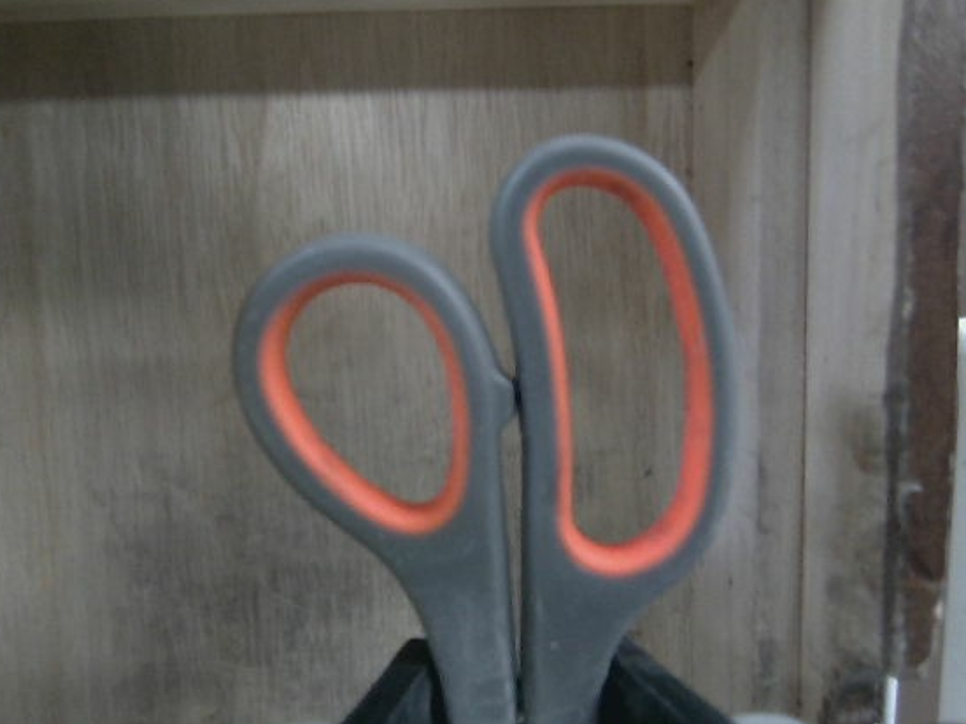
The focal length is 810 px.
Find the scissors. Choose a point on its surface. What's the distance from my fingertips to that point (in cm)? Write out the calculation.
Where the fingertips would meet: at (516, 676), depth ≈ 16.0 cm
Scissors: at (519, 709), depth ≈ 14.3 cm
Ahead = object depth − fingertip depth = 14.3 − 16.0 = -1.7 cm
Right of the fingertips ≈ -0.1 cm
Down from the fingertips ≈ 0.0 cm
Straight-line distance = √(ahead² + right² + down²) = √((-1.7)² + (-0.1)² + 0.0²) = 1.7 cm
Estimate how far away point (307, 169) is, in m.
0.185
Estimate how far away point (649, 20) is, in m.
0.182
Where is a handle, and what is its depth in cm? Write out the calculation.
Position in the image: (586, 591)
Opposite edges: (525, 460), (731, 445)
Size in the image = √((731 − 525)² + (460 − 445)²) = 207 px
Real size ≈ 3.4 cm
Depth = focal length × real size ÷ size in the image = 810 × 3.4 ÷ 207 = 13.3 cm
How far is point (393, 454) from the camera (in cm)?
19.6
